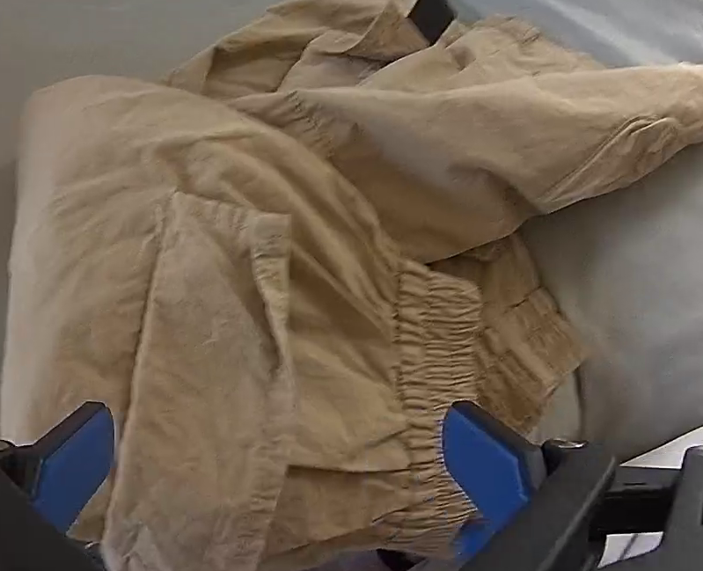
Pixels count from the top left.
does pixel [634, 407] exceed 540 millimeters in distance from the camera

No.

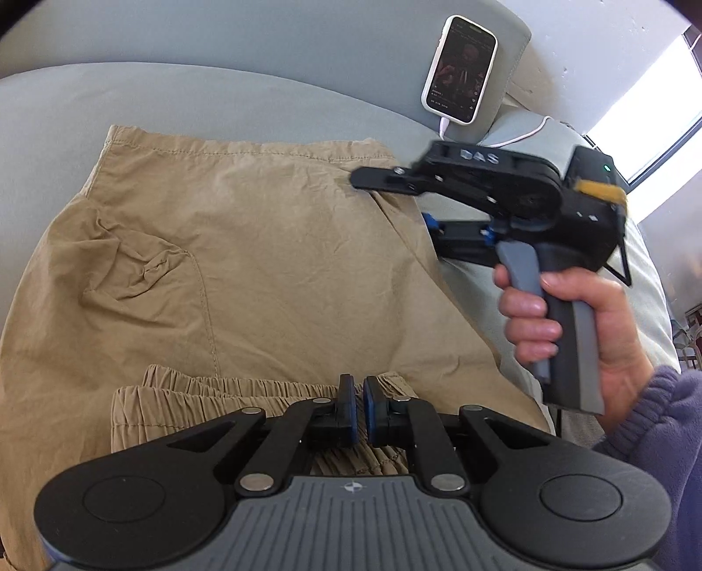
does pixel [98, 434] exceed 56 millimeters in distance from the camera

Yes.

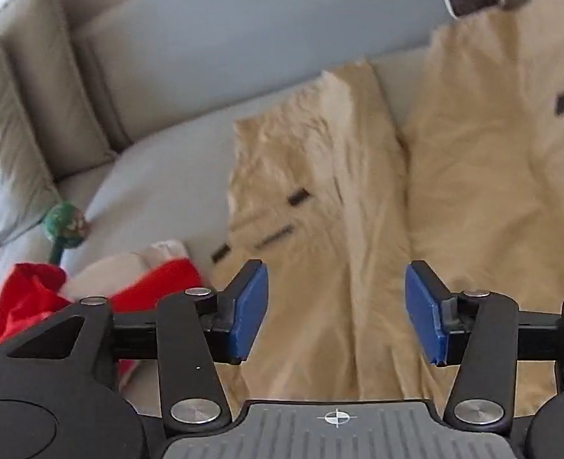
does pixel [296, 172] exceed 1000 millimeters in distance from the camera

No.

